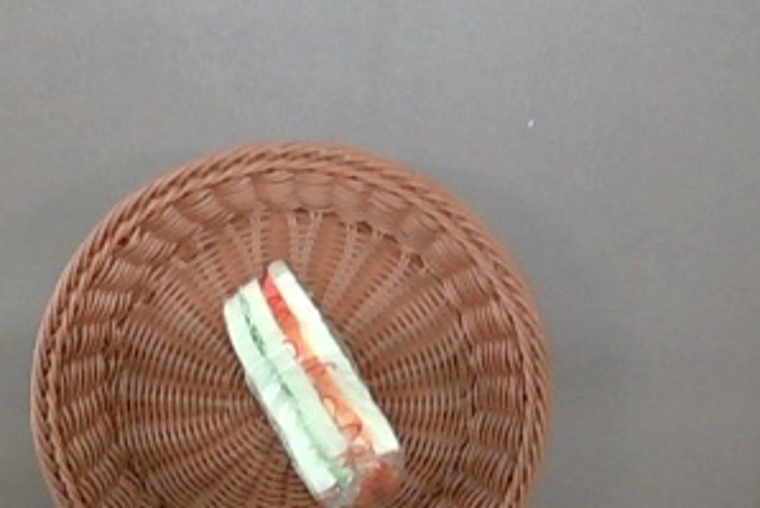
Prompt: If held right in front of the wrist camera, which would block less of the view, the round reddish-brown basket at (x=146, y=473) or the sandwich at (x=309, y=391)?
Response: The sandwich.

Prompt: If the robot must push one through a tight opening, which is the riskier choice, the round reddish-brown basket at (x=146, y=473) or the sandwich at (x=309, y=391)?
Response: The round reddish-brown basket.

Prompt: If a marble started at the round reddish-brown basket at (x=146, y=473) and rolled straight toward the right edge of the photo, would it cross the photo's centre line?
Response: Yes.

